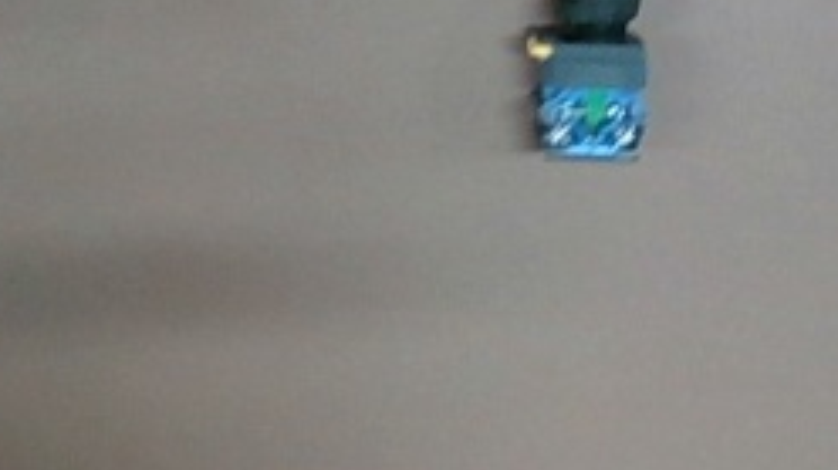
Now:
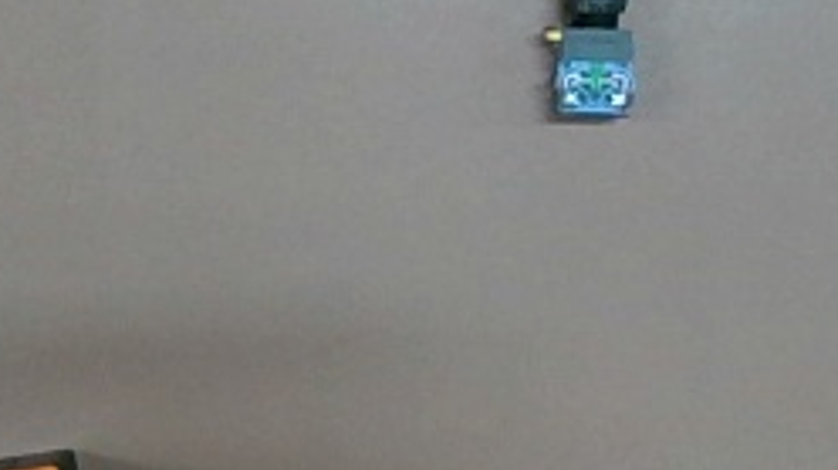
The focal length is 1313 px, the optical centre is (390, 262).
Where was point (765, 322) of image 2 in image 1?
[793, 394]
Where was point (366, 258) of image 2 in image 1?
[290, 320]
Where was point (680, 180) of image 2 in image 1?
[697, 224]
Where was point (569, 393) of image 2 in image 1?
out of view
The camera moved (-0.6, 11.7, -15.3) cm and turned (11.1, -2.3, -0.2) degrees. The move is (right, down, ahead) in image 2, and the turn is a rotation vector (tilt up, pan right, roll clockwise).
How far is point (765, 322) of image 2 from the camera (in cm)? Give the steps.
In image 1: (793, 394)
Lens distortion: small
Without the rotation = (793, 394) rotated by (-11.1, 2.3, 0.2) degrees = (868, 665)
Shift in y = 665 - 322 = 343 px
Pixels from centre = 665 - 262 = 403 px
Depth = (focal length * move down - pixels from centre * move ahead) / shift = (1313 * 11.7 - 403 * (-15.3)) / 343 = (15362.1 - (-6165.9)) / 343 = 21528 / 343 = 62.8 cm
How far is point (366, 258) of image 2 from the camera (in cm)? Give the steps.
In image 1: (290, 320)
Lens distortion: small
Without the rotation = (290, 320) rotated by (-11.1, 2.3, 0.2) degrees = (340, 580)
Shift in y = 580 - 258 = 322 px
Pixels from centre = 580 - 262 = 318 px
Depth = (focal length * move down - pixels from centre * move ahead) / shift = (1313 * 11.7 - 318 * (-15.3)) / 322 = (15362.1 - (-4865.4)) / 322 = 20227.5 / 322 = 62.8 cm
